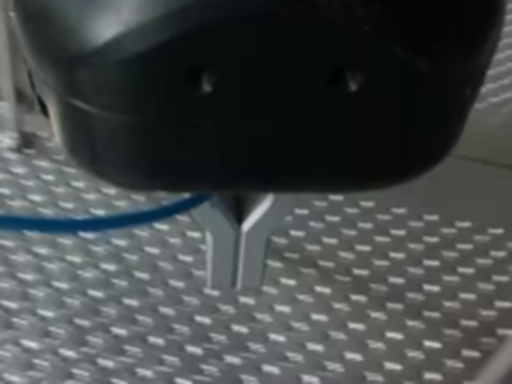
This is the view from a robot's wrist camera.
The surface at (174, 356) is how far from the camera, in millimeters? 323 mm
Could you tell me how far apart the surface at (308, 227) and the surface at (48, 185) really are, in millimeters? 163 mm
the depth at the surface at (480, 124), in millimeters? 516 mm
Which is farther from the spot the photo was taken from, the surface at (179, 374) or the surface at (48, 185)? the surface at (48, 185)
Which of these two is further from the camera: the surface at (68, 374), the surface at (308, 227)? the surface at (308, 227)
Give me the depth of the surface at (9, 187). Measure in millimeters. 394 mm
